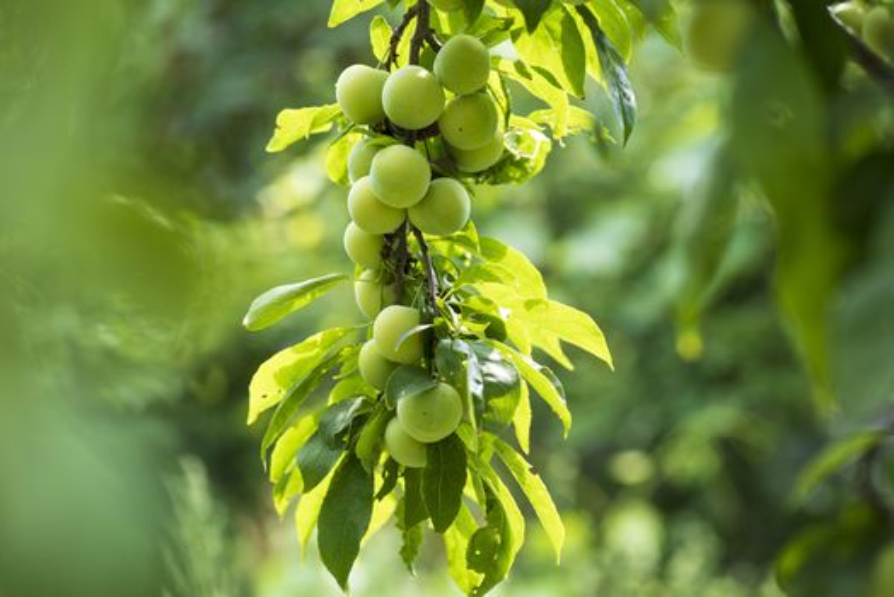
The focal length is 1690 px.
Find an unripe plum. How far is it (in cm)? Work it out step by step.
Location: (430, 413)
Opposite edges: (401, 425), (461, 401)
Apparent span = √((461 − 401)² + (425 − 401)²) = 65 px
Physical span ≈ 3.1 cm
Depth = focal length × physical span / apparent span = 1690 × 3.1 / 65 = 80.6 cm
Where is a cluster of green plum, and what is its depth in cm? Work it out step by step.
Location: (412, 208)
Opposite edges: (394, 457), (452, 38)
Apparent span = √((452 − 394)² + (457 − 38)²) = 423 px
Physical span ≈ 21.3 cm
Depth = focal length × physical span / apparent span = 1690 × 21.3 / 423 = 85.1 cm
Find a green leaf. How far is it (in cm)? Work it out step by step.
Location: (345, 519)
Opposite edges: (338, 584), (354, 456)
Apparent span = √((354 − 338)² + (584 − 456)²) = 129 px
Physical span ≈ 6.5 cm
Depth = focal length × physical span / apparent span = 1690 × 6.5 / 129 = 85.2 cm
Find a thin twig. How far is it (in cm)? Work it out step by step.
Location: (429, 294)
Opposite edges: (418, 229), (432, 370)
Apparent span = √((432 − 418)² + (370 − 229)²) = 142 px
Physical span ≈ 7.2 cm
Depth = focal length × physical span / apparent span = 1690 × 7.2 / 142 = 85.7 cm
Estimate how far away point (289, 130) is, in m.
0.923
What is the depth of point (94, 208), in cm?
46.7
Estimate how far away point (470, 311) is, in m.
0.876
